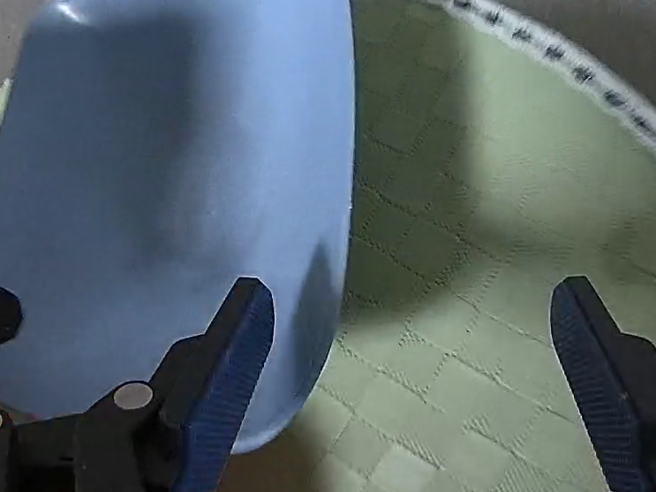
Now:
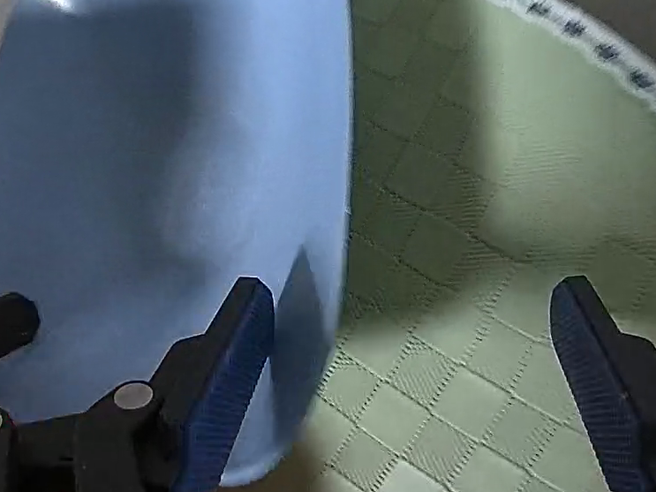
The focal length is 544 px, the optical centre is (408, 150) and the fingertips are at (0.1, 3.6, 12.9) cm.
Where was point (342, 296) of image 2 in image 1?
[343, 294]
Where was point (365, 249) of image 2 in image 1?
[364, 250]
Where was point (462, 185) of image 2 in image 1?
[451, 193]
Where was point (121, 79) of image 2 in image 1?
[135, 93]
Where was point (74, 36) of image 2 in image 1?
[88, 49]
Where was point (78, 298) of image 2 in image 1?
[84, 301]
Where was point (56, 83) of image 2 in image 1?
[72, 94]
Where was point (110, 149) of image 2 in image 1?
[124, 159]
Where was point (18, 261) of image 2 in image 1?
[31, 266]
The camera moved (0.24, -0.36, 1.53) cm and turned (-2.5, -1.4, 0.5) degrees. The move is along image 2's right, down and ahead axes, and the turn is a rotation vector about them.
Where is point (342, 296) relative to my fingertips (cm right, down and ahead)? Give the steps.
In image 1: (343, 294)
Lens distortion: small
Without the rotation = (343, 294) rotated by (2.5, 1.4, -0.5) degrees = (358, 269)
Disparity in y = 269 − 296 = -27 px
Pixels from centre = 269 − 150 = 119 px
Depth = (focal length × move down − pixels from centre × move ahead) / disparity = (544 × (-0.36) − 119 × 1.53) / (-27) = (-195.84 − 182.07) / (-27) = -377.91 / (-27) = 14.0 cm
Right of the camera ≈ -1.8 cm
Down from the camera ≈ 3.9 cm
From the fingertips = (right, down, depth) − fingertips = (-1.8, 3.9, 14.0) − (0.1, 3.6, 12.9) = (-1.9, 0.3, 1.1) cm
Is that point where the fingertips would close? maybe
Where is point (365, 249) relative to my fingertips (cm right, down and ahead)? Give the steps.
In image 1: (364, 250)
Lens distortion: small
Without the rotation = (364, 250) rotated by (2.5, 1.4, -0.5) degrees = (378, 226)
Disparity in y = 226 − 249 = -23 px
Pixels from centre = 226 − 150 = 76 px
Depth = (focal length × move down − pixels from centre × move ahead) / disparity = (544 × (-0.36) − 76 × 1.53) / (-23) = (-195.84 − 116.28) / (-23) = -312.12 / (-23) = 13.6 cm
Right of the camera = (x − centre x) × depth / focal length = (365 − 408) × 13.6 / 544 = -1.1 cm
Down from the camera = (y − centre y) × depth / focal length = (249 − 150) × 13.6 / 544 = 2.5 cm
From the fingertips = (right, down, depth) − fingertips = (-1.1, 2.5, 13.6) − (0.1, 3.6, 12.9) = (-1.2, -1.1, 0.7) cm
Is that point where the fingertips would close? maybe
